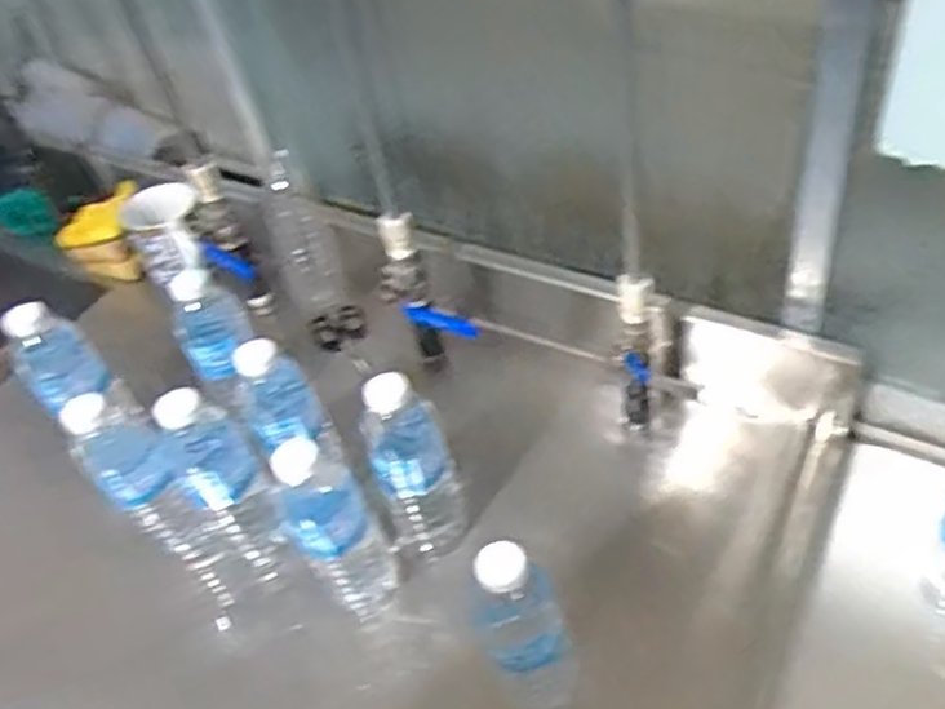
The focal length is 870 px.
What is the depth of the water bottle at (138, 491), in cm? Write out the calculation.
Edges: (77, 397), (208, 566)
Actual span ≈ 18.5 cm
Apparent span = sqrt((208 - 77)^2 + (566 - 397)^2) = 214 px
Distance from the camera = focal length * actual span / apparent span = 870 * 18.5 / 214 = 75.2 cm
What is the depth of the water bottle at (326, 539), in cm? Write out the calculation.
Edges: (281, 442), (384, 607)
Actual span ≈ 15.8 cm
Apparent span = sqrt((384 - 281)^2 + (607 - 442)^2) = 195 px
Distance from the camera = focal length * actual span / apparent span = 870 * 15.8 / 195 = 70.5 cm
